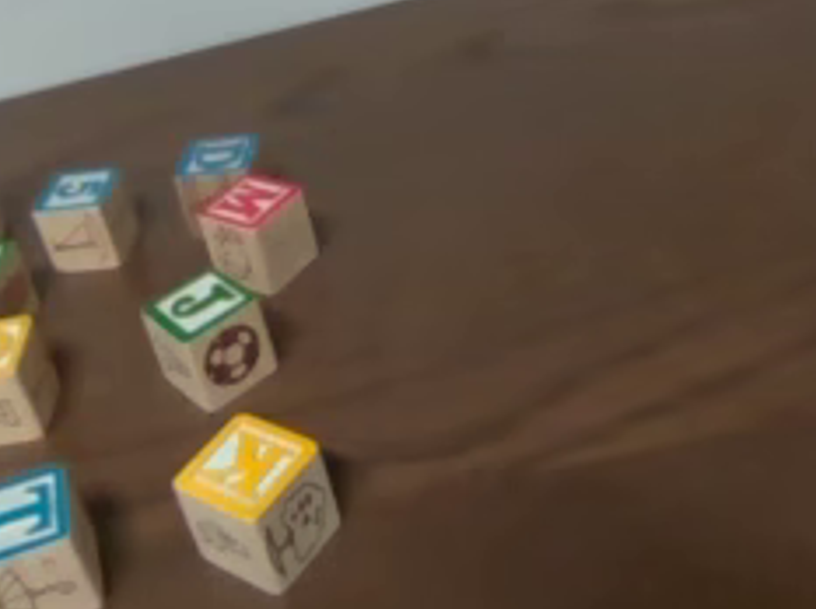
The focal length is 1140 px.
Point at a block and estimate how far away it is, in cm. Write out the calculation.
Position in the image: (253, 484)
Edges: (204, 448), (316, 554)
Apparent size = √((316 − 204)² + (554 − 448)²) = 154 px
Actual size ≈ 4.2 cm
Distance = focal length × actual size ÷ apparent size = 1140 × 4.2 ÷ 154 = 31.1 cm
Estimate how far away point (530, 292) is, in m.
0.383
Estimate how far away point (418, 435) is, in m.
0.340
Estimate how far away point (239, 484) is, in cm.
29.9
